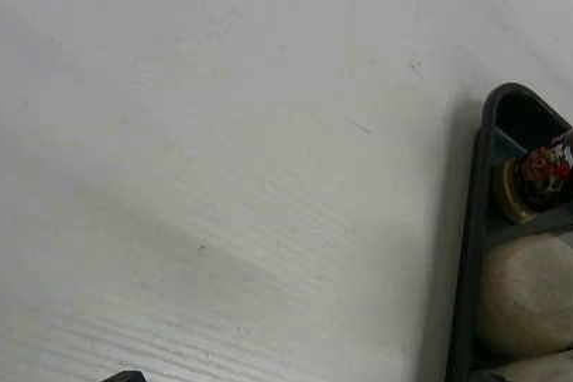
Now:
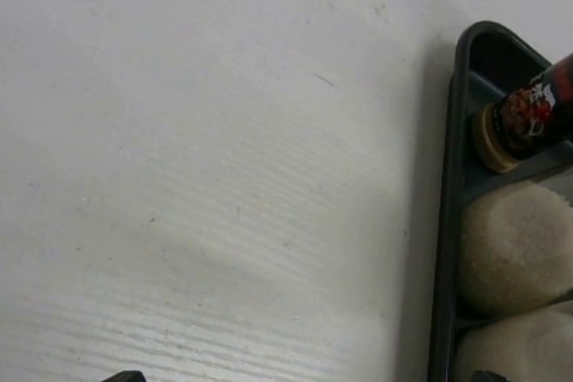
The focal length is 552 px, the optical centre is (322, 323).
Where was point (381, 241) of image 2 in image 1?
[406, 281]
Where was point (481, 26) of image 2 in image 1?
[509, 87]
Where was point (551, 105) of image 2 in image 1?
[570, 164]
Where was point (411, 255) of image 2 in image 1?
[432, 295]
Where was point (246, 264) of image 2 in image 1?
[282, 294]
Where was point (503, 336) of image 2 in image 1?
[515, 377]
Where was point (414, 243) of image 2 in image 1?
[435, 284]
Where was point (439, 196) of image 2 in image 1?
[461, 242]
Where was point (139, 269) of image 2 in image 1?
[186, 293]
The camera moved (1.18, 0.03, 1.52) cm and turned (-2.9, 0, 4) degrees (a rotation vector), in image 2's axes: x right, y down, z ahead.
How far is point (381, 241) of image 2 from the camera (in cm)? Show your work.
Same point in image 1: (406, 281)
Lens distortion: small
With the camera's turn undone = (406, 281) rotated by (2.9, 0, -4) degrees = (402, 247)
Disparity in x = 402 - 381 = 21 px
Pixels from centre = 402 - 322 = 80 px
Depth = (focal length × move right - pixels from centre × move ahead) / disparity = (552 × 1.18 - 80 × 1.52) / 21 = (651.36 - 121.6) / 21 = 529.76 / 21 = 25.2 cm
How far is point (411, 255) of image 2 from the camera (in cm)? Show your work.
Same point in image 1: (432, 295)
Lens distortion: small
With the camera's turn undone = (432, 295) rotated by (2.9, 0, -4) degrees = (429, 259)
Disparity in x = 429 - 411 = 18 px
Pixels from centre = 429 - 322 = 107 px
Depth = (focal length × move right - pixels from centre × move ahead) / disparity = (552 × 1.18 - 107 × 1.52) / 18 = (651.36 - 162.64) / 18 = 488.72 / 18 = 27.2 cm
